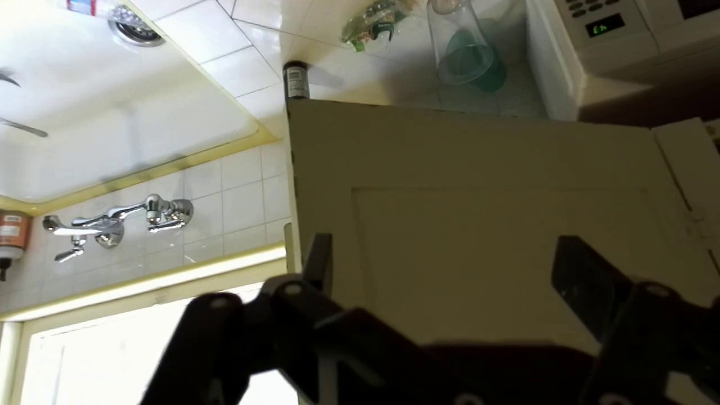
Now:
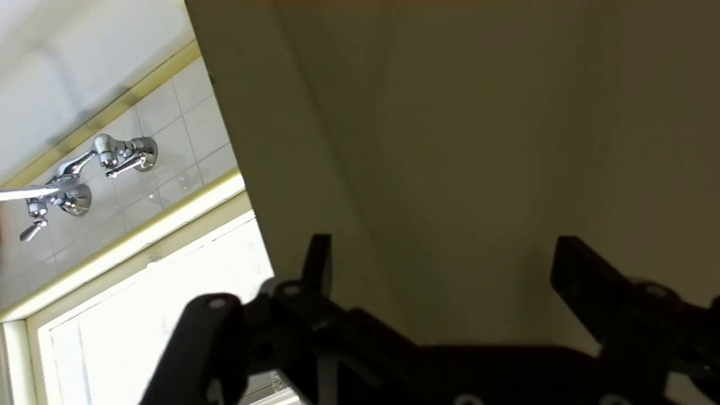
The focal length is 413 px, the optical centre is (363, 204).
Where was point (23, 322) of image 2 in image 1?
[21, 324]
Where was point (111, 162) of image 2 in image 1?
[155, 219]
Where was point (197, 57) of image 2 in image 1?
[246, 149]
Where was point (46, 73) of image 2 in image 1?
[119, 126]
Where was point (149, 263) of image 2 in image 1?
[155, 304]
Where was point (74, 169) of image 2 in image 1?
[121, 214]
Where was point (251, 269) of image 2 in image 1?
hidden
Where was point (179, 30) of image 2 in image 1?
[239, 126]
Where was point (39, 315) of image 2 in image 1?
[38, 322]
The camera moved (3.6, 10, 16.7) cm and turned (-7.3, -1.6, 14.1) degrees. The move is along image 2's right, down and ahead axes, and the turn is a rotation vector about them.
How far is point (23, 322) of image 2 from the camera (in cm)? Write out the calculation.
Match in image 1: (21, 324)
Lens distortion: small
With the camera's turn undone = (21, 324) rotated by (7.3, 1.6, -14.1) degrees = (83, 340)
Shift in x = 83 - 23 = 60 px
Pixels from centre = 83 - 363 = -280 px
Depth = (focal length · move right - pixels from centre · move ahead) / shift = (413 · 3.6 - (-280) · 16.7) / 60 = (1486.8 - (-4676)) / 60 = 6162.8 / 60 = 102.7 cm
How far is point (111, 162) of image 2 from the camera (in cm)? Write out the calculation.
Match in image 1: (155, 219)
Lens distortion: small
With the camera's turn undone = (155, 219) rotated by (7.3, 1.6, -14.1) degrees = (173, 215)
Shift in x = 173 - 111 = 62 px
Pixels from centre = 173 - 363 = -190 px
Depth = (focal length · move right - pixels from centre · move ahead) / shift = (413 · 3.6 - (-190) · 16.7) / 62 = (1486.8 - (-3173)) / 62 = 4659.8 / 62 = 75.2 cm
